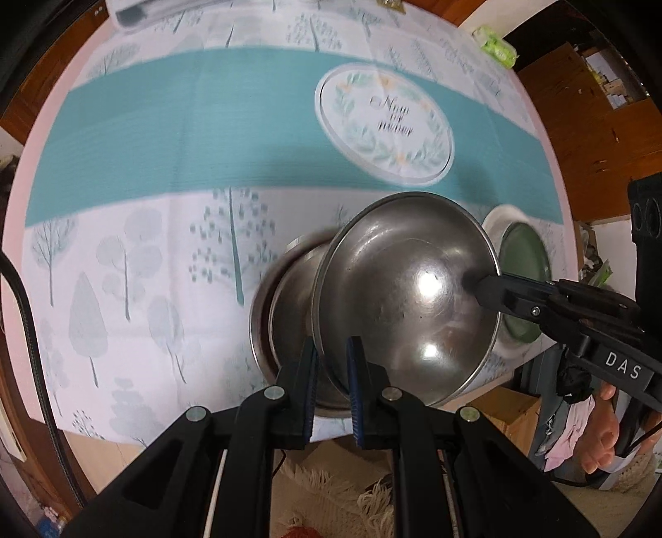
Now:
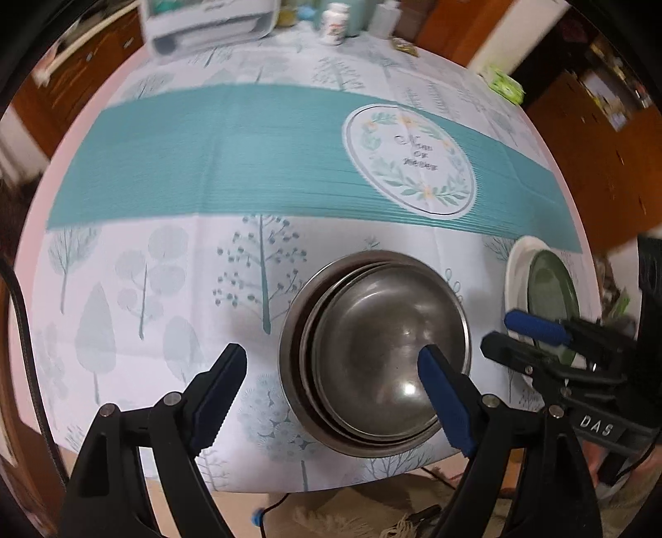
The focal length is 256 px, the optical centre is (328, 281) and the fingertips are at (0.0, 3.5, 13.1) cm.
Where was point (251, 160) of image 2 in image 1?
[220, 132]
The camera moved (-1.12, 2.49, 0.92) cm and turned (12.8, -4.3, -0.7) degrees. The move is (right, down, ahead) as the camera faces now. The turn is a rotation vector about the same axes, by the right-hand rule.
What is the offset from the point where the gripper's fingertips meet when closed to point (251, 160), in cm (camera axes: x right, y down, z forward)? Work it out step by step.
Same point in image 1: (220, 132)
Lens distortion: too large to triangulate
Depth by eye ≈ 23.6 cm
Right of the camera ≈ -8.0 cm
Down from the camera ≈ -12.5 cm
From the fingertips = (right, down, depth) − fingertips = (-8.0, -12.5, 23.6) − (0.0, 3.5, 13.1) = (-8.0, -16.0, 10.5) cm
Between the fingers? no
